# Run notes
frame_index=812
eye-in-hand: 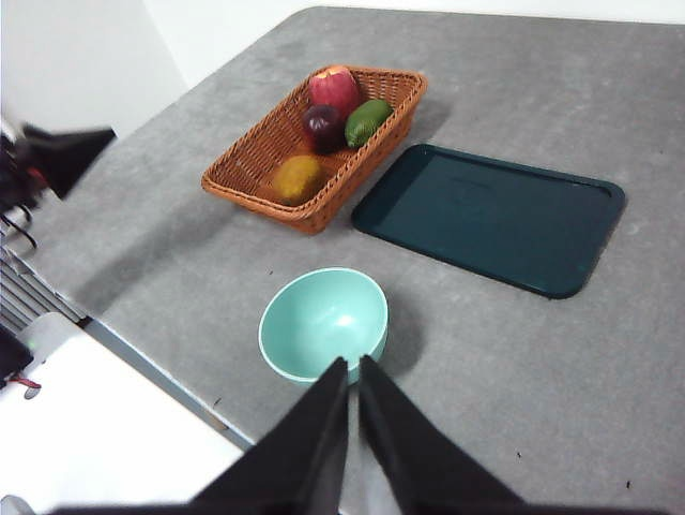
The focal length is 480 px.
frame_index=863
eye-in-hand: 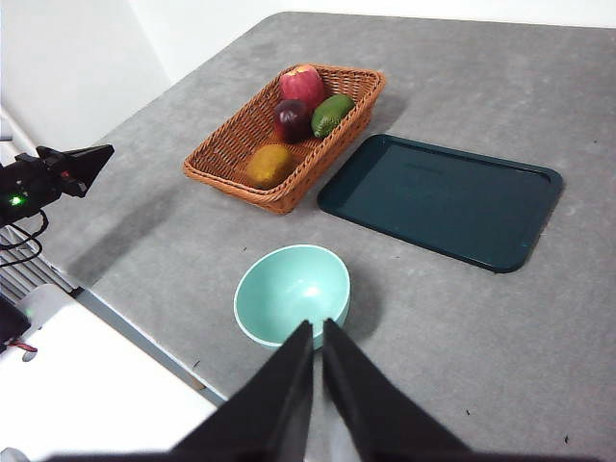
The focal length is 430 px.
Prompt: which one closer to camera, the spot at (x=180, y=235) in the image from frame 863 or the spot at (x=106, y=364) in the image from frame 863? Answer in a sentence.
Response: Comparing the spot at (x=180, y=235) in the image from frame 863 and the spot at (x=106, y=364) in the image from frame 863, the smaller distance from the camera belongs to the spot at (x=106, y=364) in the image from frame 863.

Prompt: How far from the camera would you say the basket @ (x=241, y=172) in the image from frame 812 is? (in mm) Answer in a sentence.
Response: The z-distance from the camera to the basket @ (x=241, y=172) in the image from frame 812 is 651 mm.

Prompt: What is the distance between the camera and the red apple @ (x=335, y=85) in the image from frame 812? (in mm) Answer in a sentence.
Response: Measured from the camera, the red apple @ (x=335, y=85) in the image from frame 812 is 664 mm away.

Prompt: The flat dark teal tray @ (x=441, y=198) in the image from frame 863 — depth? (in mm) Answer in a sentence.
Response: The camera sees the flat dark teal tray @ (x=441, y=198) in the image from frame 863 at a depth of 532 mm.

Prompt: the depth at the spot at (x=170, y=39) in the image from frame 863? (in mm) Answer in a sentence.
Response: The camera is separated from the spot at (x=170, y=39) in the image from frame 863 by 1429 mm.

